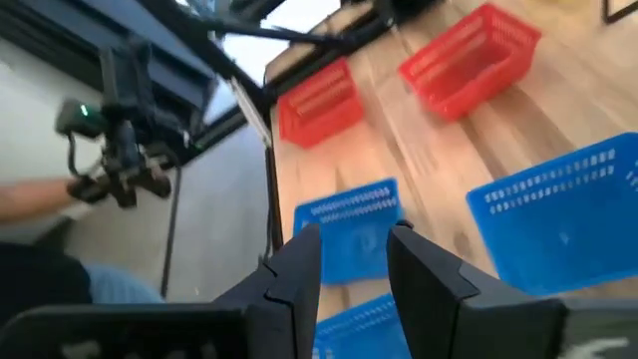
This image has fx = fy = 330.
TCP approach offset of the gripped blue basket at (x=554, y=212):
8.2 inches
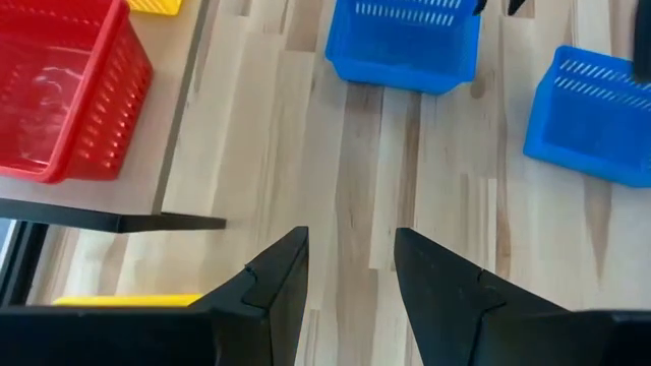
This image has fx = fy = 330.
TCP approach offset of the red basket at (x=75, y=65):
6.4 inches
